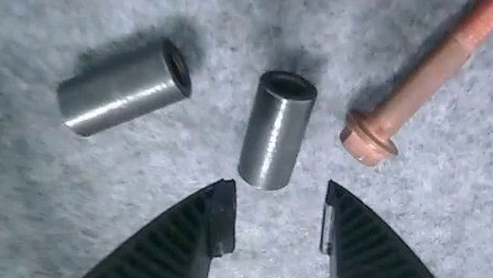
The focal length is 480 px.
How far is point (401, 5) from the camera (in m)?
0.141
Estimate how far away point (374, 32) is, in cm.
14.5
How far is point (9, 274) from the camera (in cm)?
18.7
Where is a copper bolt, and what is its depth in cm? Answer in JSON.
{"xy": [440, 66], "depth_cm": 14.1}
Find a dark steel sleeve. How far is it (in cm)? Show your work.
Pixel: (277, 128)
Edges: (257, 186), (292, 73)
Span in the image = √((292 − 257)² + (186 − 73)²) = 118 px
Physical span ≈ 3.7 cm
Distance = focal length × physical span / span in the image = 480 × 3.7 / 118 = 15.1 cm
